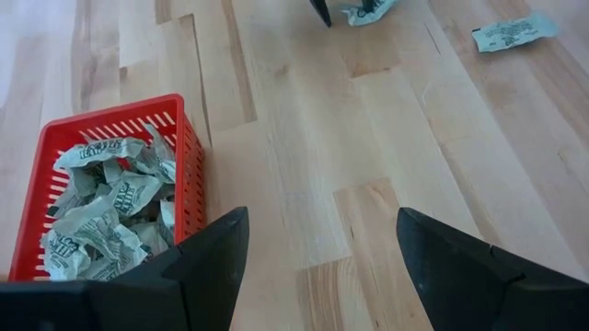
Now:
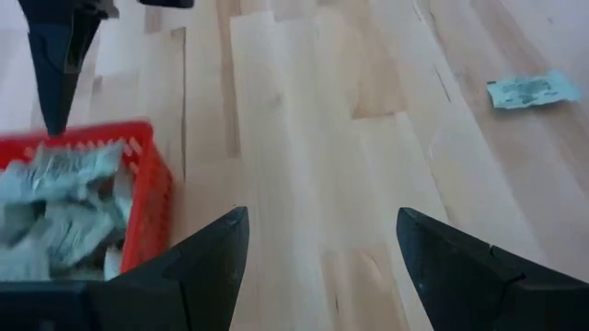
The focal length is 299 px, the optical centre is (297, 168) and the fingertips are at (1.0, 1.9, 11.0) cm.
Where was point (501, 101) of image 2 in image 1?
[485, 46]
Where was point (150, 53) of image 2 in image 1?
[165, 41]
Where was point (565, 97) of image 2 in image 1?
[544, 34]
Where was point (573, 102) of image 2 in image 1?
[552, 38]
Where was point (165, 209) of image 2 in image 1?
[199, 169]
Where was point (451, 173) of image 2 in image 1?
[444, 116]
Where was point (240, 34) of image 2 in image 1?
[244, 15]
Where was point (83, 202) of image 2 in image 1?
[133, 169]
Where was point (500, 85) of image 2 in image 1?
[484, 31]
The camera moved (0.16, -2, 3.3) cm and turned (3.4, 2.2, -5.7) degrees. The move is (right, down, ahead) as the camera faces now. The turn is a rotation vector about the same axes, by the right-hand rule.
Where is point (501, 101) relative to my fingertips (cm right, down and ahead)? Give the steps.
Same point in image 1: (485, 46)
Lens distortion: small
Corrected for the turn = (485, 46) rotated by (-3.4, -2.2, 5.7) degrees = (476, 86)
Shift in x = 476 - 501 = -25 px
Pixels from centre = 476 - 297 = 179 px
Depth = (focal length * move right - pixels from centre * move ahead) / shift = (299 * 0.16 - 179 * 3.3) / (-25) = (47.84 - 590.7) / (-25) = -542.86 / (-25) = 21.7 cm
Right of the camera: about 15.0 cm
Down from the camera: about -4.9 cm
From the fingertips = (right, down, depth) - fingertips = (15.0, -4.9, 21.7) - (1.0, 1.9, 11.0) = (14.0, -6.8, 10.7) cm
Between the fingers? no
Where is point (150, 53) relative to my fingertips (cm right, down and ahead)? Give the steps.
Same point in image 1: (165, 41)
Lens distortion: small
Corrected for the turn = (165, 41) rotated by (-3.4, -2.2, 5.7) degrees = (167, 47)
Shift in x = 167 - 150 = 17 px
Pixels from centre = 167 - 297 = -130 px
Depth = (focal length * move right - pixels from centre * move ahead) / shift = (299 * 0.16 - (-130) * 3.3) / 17 = (47.84 - (-429)) / 17 = 476.84 / 17 = 28.0 cm
Right of the camera = (x - centre x) * depth / focal length = (150 - 297) * 28.0 / 299 = -13.8 cm
Down from the camera = (y - centre y) * depth / focal length = (53 - 168) * 28.0 / 299 = -10.8 cm
From the fingertips = (right, down, depth) - fingertips = (-13.8, -10.8, 28.0) - (1.0, 1.9, 11.0) = (-14.8, -12.7, 17.0) cm
Between the fingers? no
